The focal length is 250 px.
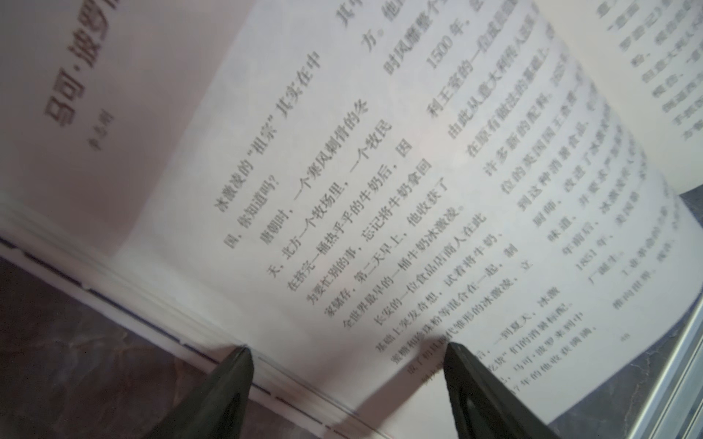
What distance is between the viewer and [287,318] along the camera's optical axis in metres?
0.095

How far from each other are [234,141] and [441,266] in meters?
0.080

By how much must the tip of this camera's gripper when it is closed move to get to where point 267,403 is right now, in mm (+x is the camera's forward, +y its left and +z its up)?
(6, 34, -22)

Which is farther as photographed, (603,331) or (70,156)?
(603,331)

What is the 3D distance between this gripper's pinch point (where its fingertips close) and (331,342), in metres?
0.008

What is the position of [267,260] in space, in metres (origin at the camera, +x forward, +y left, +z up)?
(0.088, 0.029, -0.014)

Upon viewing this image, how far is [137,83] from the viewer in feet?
0.238

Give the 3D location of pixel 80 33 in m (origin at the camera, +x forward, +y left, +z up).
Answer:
(0.068, 0.075, 0.048)

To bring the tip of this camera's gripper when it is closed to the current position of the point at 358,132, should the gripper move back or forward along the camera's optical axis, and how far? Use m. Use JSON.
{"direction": "back", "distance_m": 0.021}

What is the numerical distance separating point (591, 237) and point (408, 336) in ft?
0.245

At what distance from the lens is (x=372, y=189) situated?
8.0cm

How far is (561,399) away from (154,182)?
184 millimetres

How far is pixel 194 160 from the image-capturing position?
77 millimetres

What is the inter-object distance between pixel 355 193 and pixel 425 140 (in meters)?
0.026

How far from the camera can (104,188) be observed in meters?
0.082

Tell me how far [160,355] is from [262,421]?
0.047m

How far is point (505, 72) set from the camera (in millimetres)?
73

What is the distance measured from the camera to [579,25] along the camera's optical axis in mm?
77

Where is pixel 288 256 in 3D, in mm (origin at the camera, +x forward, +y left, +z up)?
(88, 22, -13)

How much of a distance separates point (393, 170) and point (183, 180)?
68 millimetres

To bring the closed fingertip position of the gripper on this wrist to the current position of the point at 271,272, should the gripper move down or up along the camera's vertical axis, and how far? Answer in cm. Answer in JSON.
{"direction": "up", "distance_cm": 3.2}

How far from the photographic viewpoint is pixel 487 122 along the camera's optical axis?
2.99 inches

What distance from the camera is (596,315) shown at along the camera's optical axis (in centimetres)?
9.7

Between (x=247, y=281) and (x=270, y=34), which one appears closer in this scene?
(x=270, y=34)
